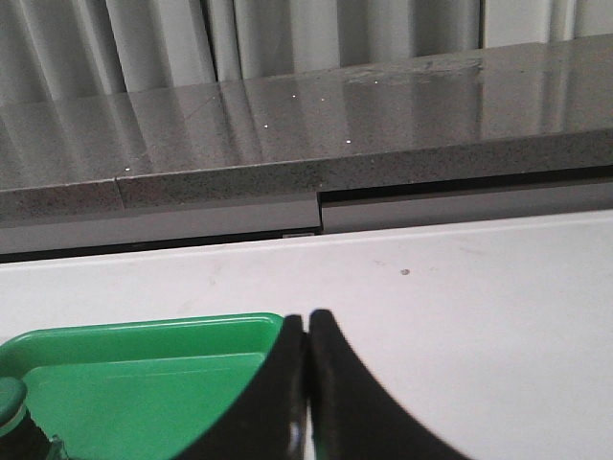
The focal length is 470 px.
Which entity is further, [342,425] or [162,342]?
[162,342]

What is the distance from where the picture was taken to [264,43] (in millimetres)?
1034

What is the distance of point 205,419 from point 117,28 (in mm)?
945

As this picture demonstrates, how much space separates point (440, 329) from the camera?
15.34 inches

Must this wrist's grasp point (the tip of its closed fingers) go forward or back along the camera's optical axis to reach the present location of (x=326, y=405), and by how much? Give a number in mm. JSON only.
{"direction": "back", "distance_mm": 41}

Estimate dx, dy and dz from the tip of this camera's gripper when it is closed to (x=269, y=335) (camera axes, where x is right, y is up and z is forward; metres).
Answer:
(-0.030, -0.063, 0.267)

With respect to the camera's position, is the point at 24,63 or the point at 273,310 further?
the point at 24,63

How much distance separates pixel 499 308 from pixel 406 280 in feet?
0.28

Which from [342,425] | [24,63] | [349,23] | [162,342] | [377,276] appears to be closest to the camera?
[342,425]

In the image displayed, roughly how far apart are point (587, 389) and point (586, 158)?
0.889 ft

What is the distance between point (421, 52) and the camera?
1.05 m

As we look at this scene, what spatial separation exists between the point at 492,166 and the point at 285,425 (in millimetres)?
490

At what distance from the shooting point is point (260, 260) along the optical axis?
1.721 ft

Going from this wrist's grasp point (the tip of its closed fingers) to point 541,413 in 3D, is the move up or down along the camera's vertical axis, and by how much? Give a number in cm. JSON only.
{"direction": "down", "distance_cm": 9.4}

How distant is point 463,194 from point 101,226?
43.2cm

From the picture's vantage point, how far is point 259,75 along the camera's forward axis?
1.06 meters

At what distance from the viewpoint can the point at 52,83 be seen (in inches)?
43.05

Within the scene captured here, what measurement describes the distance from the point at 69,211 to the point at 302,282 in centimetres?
29.3

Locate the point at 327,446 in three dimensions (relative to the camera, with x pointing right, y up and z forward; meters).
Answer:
(0.003, -0.032, 0.067)

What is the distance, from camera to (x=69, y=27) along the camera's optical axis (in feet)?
3.47

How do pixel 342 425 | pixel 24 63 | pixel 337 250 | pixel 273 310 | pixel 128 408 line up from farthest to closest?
pixel 24 63 > pixel 337 250 > pixel 273 310 > pixel 128 408 > pixel 342 425

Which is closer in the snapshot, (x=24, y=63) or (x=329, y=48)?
(x=329, y=48)

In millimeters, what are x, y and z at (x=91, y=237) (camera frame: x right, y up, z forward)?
(-263, -23, 589)

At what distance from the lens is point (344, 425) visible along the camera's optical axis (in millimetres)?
69

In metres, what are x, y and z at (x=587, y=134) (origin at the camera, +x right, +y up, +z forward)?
(0.290, 0.086, 0.485)

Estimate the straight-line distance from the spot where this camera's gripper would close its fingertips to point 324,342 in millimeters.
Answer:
22

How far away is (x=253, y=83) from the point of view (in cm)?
99.9
